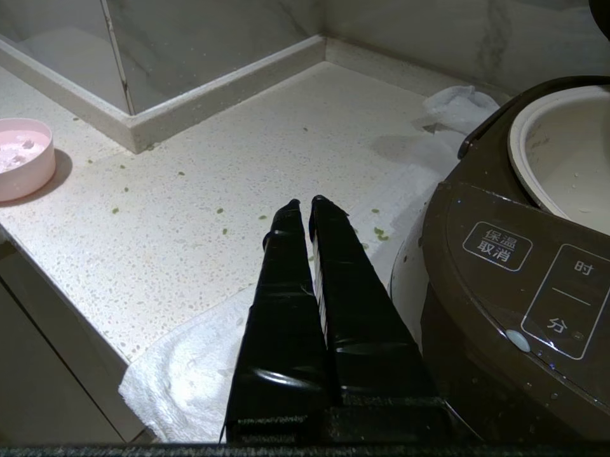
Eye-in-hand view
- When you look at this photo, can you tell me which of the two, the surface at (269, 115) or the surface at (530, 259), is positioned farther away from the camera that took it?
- The surface at (269, 115), by depth.
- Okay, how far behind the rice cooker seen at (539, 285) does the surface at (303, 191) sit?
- Just about 33.0 centimeters.
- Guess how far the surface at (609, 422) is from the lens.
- About 11.8 centimeters from the camera.
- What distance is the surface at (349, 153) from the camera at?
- About 53.8 centimeters.
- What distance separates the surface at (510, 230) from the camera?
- I'd say 16.7 centimeters.
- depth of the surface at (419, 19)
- 63.2 centimeters from the camera.
